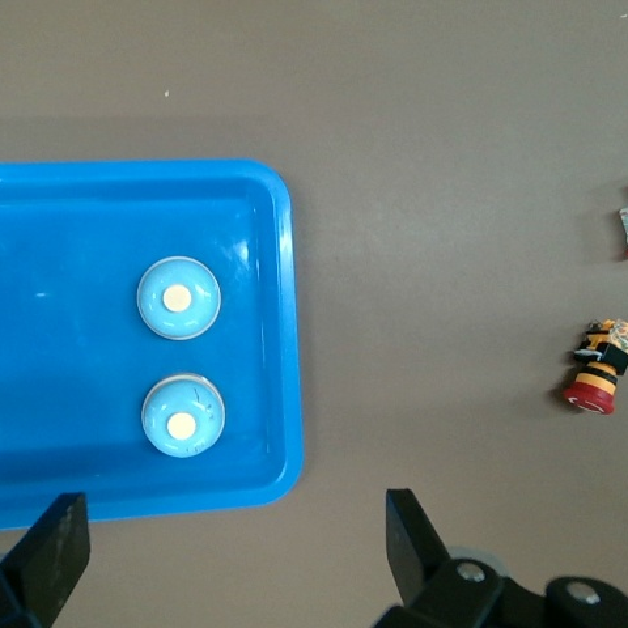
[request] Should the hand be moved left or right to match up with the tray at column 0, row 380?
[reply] left
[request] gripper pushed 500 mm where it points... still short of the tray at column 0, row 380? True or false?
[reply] false
